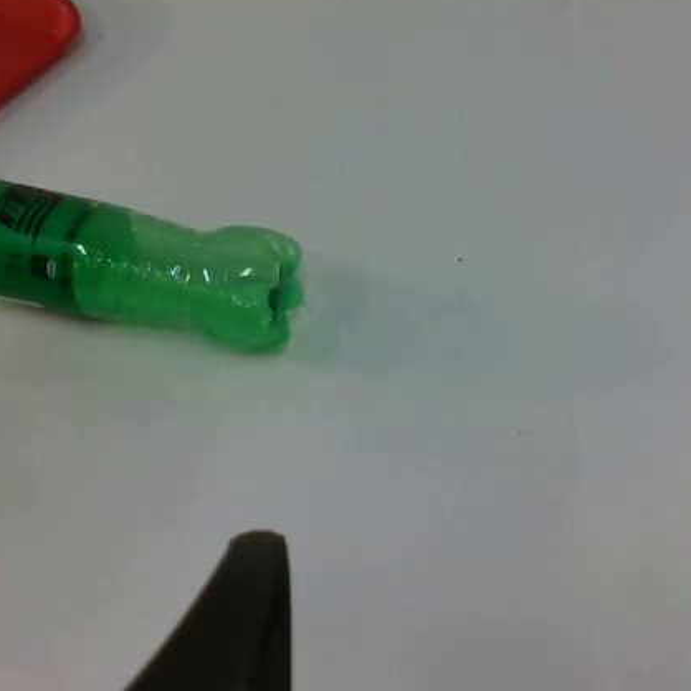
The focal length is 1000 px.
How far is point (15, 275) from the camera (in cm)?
47.7
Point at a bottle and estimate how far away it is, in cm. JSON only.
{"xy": [68, 253], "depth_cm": 46.7}
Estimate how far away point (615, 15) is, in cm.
66.7
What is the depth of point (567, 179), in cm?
56.5
